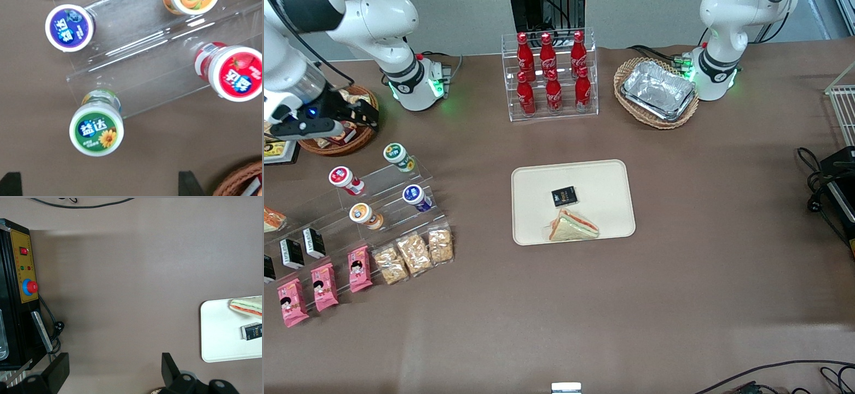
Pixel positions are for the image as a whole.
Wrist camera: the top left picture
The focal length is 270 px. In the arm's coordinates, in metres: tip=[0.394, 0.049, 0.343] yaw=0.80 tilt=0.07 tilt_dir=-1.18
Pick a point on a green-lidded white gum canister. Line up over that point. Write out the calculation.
Green-lidded white gum canister: at (96, 130)
Spot straight below the gripper: (113, 111)
Error right in the picture ≈ -0.018 m
Error up in the picture ≈ -0.019 m
Picture right, in the arm's axes = (cos(yaw), sin(yaw)) = (cos(0.80), sin(0.80)) = (0.697, 0.717)
Picture up, in the arm's axes = (-sin(yaw), cos(yaw)) = (-0.717, 0.697)
Move = error right × picture right + error up × picture up = -0.018 × (0.697, 0.717) + (-0.019) × (-0.717, 0.697) = (0.001, -0.026) m
New position = tip + move = (0.394, 0.049) + (0.001, -0.026) = (0.395, 0.023) m
Length of the move = √(0.001² + (-0.026)²) = 0.026 m
Already lined up (within 0.02 m)? 0.026 ≥ 0.02, so no
